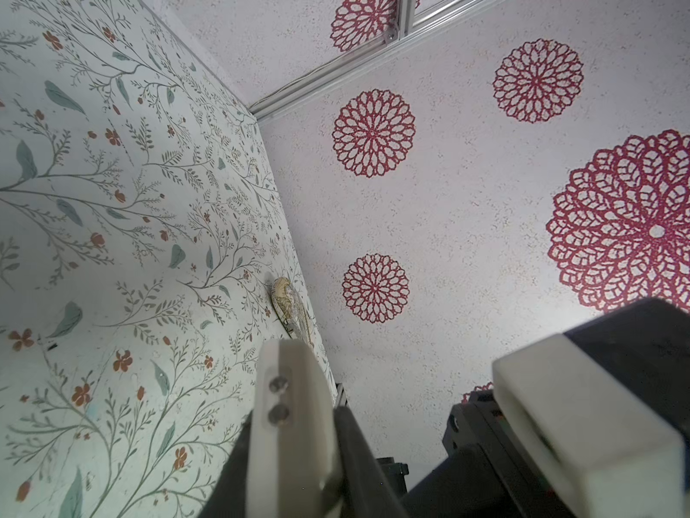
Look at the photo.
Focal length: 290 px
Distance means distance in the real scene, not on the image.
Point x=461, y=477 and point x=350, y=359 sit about 69cm from each other.
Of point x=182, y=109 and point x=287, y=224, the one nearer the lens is point x=182, y=109.
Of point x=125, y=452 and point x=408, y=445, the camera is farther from point x=408, y=445.
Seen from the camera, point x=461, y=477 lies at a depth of 13cm.
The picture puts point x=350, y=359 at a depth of 80cm.
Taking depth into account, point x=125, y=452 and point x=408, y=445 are 75cm apart.
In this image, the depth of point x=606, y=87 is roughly 70cm.
